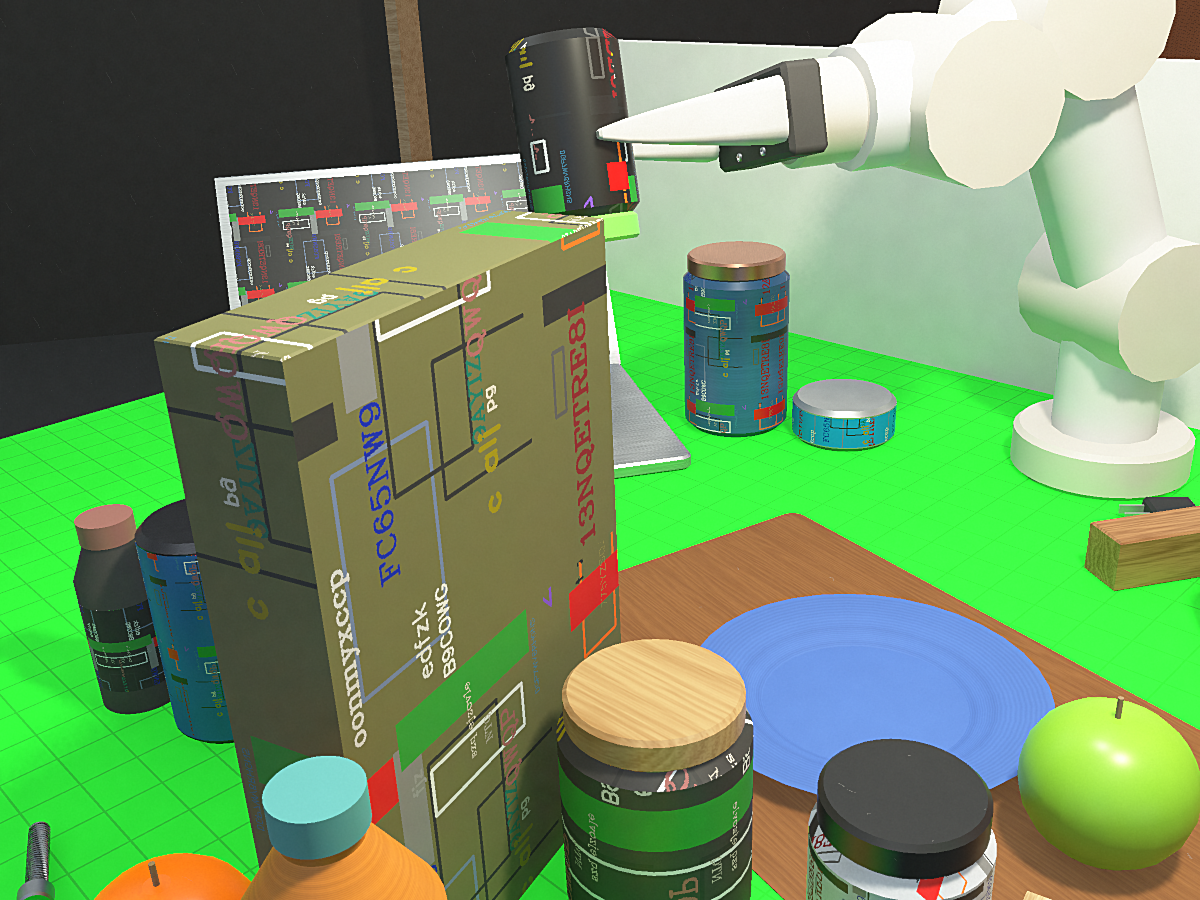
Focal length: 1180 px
Between the jar seen at (x=736, y=338) and the bottle seen at (x=117, y=612), the more distant from the lens is the jar.
Judging by eye, the box seen at (x=411, y=528) is 40.8cm from the camera.
Out of the surface at (x=182, y=518) and the surface at (x=116, y=38), closest to the camera is the surface at (x=182, y=518).
